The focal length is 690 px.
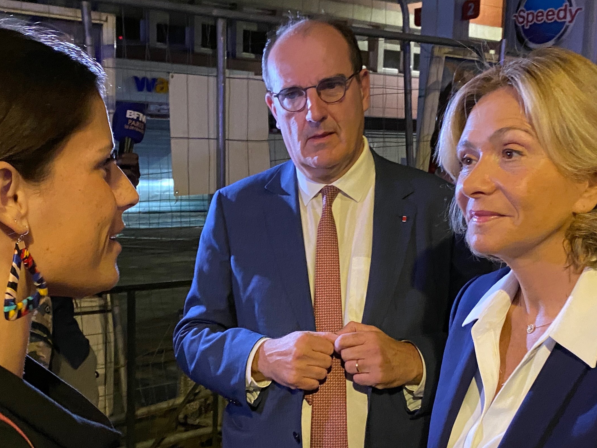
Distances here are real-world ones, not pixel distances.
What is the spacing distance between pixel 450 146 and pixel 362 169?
0.48 metres

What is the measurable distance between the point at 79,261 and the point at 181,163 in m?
2.92

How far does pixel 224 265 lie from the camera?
2410 mm

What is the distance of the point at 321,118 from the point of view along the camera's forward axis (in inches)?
90.9

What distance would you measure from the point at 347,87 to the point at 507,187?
0.91 meters

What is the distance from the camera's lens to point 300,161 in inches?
93.2

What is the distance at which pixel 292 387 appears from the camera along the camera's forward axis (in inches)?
78.4

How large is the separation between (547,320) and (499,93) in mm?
539

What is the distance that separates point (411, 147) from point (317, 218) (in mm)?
2742

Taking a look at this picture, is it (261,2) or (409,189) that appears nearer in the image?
(409,189)

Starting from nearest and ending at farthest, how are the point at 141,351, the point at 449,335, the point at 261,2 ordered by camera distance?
1. the point at 449,335
2. the point at 141,351
3. the point at 261,2

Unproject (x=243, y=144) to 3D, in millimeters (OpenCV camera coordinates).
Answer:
(-341, -479, 4302)

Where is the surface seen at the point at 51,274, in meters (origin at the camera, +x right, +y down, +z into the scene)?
(-0.42, 0.09, 1.15)

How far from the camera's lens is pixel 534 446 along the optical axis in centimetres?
137

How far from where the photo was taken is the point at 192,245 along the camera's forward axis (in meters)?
9.98

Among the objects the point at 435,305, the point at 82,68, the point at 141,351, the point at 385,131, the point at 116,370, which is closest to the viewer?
the point at 82,68

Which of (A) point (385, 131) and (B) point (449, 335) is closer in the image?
(B) point (449, 335)

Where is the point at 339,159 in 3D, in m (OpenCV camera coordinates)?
(0.13, -0.21, 2.32)

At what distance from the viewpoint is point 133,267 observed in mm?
11766

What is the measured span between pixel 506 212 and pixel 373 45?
6362mm

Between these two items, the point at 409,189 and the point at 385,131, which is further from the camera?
the point at 385,131

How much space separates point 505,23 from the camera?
7.18m

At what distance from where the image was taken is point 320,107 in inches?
90.9
